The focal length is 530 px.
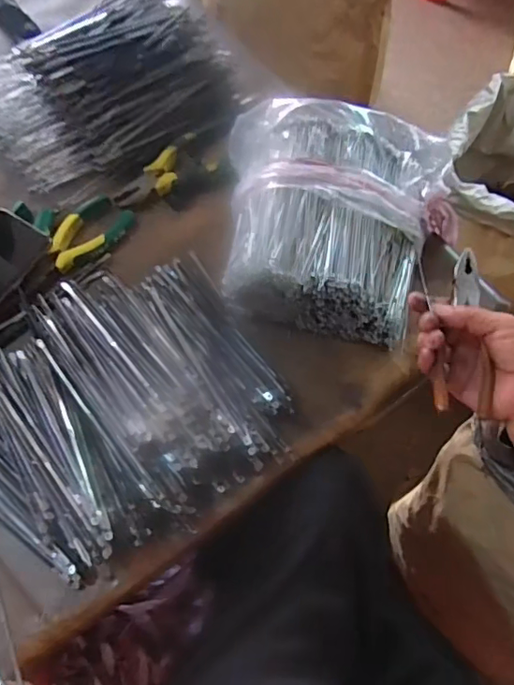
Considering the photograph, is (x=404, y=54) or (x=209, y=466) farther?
(x=404, y=54)

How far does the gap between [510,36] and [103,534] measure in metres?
2.006

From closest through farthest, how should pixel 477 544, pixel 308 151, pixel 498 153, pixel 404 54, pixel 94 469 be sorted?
pixel 94 469 < pixel 308 151 < pixel 477 544 < pixel 498 153 < pixel 404 54

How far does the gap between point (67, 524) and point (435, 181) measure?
0.451 meters

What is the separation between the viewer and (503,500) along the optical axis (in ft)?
1.781

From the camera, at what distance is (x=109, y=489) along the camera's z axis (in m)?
0.434

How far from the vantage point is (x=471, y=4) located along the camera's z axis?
1.846 m

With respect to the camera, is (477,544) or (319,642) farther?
(477,544)

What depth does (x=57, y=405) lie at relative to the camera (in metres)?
0.474

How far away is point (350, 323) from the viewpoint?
0.480 meters

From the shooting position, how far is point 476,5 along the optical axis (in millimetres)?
1844

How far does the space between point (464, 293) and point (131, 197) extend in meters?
0.363

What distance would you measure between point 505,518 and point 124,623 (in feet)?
2.015

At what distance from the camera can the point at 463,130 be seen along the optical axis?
0.883 meters

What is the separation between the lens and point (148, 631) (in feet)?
2.719

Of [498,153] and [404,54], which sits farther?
[404,54]

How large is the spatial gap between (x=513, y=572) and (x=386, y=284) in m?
0.380

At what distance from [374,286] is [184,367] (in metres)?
0.179

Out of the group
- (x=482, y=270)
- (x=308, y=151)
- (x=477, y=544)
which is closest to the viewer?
(x=308, y=151)

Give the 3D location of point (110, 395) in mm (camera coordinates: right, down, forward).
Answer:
(-123, 49, 470)

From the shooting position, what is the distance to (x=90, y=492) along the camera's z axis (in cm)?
42.7

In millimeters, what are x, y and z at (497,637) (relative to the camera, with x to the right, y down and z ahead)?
(337, 415, 663)

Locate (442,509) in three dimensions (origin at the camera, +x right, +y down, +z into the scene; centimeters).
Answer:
(23.8, 21.5, 63.7)
